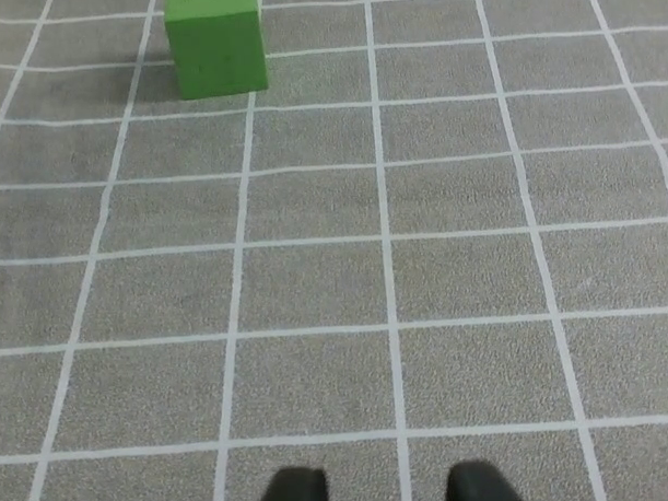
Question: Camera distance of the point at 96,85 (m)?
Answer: 0.411

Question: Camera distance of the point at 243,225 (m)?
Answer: 0.338

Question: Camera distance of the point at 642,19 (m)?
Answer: 0.420

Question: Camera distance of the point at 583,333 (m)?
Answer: 0.289

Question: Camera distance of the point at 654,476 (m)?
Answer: 0.250

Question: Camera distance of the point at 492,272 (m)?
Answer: 0.312

